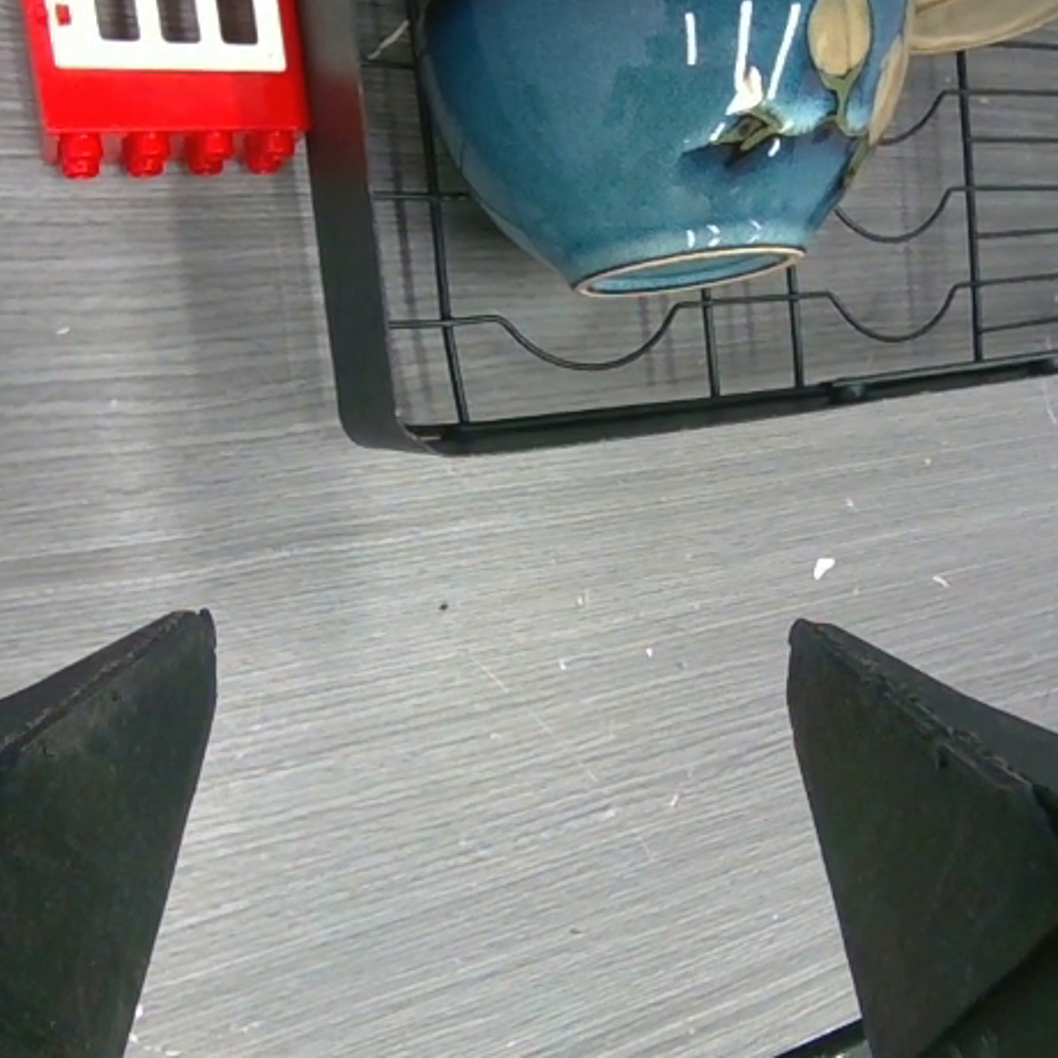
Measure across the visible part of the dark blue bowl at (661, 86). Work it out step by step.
True size ≈ 10.5 cm
Edges: (438, 125), (884, 125)
Size in pixels = 884 - 438 = 446 px
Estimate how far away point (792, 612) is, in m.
0.377
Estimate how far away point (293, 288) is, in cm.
28.8
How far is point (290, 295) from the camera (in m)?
0.288
